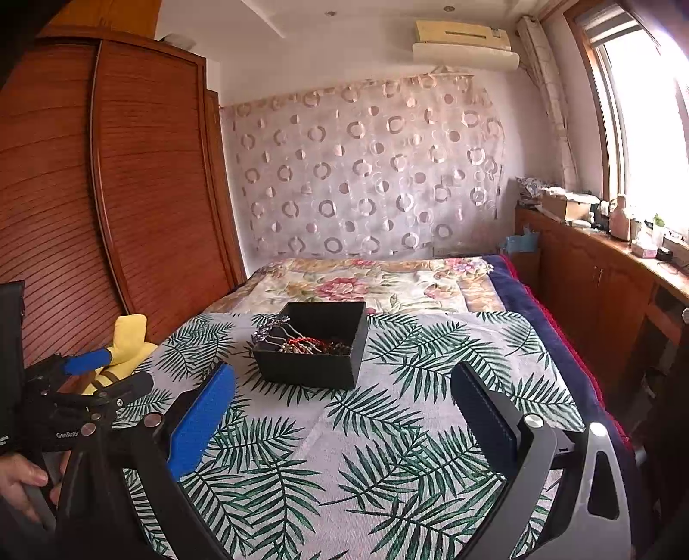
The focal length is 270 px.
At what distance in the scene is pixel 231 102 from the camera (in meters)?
1.823

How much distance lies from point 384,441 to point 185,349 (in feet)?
1.266

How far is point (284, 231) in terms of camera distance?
226.4 cm

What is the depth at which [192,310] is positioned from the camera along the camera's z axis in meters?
1.125

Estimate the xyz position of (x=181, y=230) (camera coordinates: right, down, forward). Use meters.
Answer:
(-0.755, -0.280, 1.047)

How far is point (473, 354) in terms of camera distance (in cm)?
32.7

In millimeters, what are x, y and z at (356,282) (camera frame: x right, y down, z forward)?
(67, -41, 1322)

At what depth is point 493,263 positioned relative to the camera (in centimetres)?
127.3

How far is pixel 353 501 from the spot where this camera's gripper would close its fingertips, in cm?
15.4

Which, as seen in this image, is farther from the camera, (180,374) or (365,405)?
(180,374)

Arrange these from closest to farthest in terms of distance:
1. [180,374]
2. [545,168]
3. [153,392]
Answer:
[153,392] < [180,374] < [545,168]

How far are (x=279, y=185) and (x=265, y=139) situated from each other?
439 mm

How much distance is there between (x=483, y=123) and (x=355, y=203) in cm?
126.8

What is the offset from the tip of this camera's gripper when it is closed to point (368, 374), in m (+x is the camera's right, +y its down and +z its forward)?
(0.031, 0.071, 0.199)

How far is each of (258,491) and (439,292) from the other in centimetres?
106.2

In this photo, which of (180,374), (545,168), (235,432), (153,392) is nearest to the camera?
(235,432)

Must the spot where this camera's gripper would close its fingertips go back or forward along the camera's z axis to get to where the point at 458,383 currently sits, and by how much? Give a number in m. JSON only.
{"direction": "back", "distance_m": 0.032}

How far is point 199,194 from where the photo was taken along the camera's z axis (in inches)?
45.23

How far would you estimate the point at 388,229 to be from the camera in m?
2.104

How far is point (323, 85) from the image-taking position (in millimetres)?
1684

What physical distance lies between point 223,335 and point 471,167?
2056 millimetres

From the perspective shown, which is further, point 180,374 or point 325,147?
point 325,147

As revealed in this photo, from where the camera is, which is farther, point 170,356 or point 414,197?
point 414,197

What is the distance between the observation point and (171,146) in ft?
2.958

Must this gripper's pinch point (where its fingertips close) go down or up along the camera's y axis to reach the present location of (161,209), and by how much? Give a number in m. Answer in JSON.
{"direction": "up", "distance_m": 0.388}

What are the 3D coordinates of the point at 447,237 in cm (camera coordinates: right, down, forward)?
(85.0, -43.2, 202.0)

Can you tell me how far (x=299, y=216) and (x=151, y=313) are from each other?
5.112ft
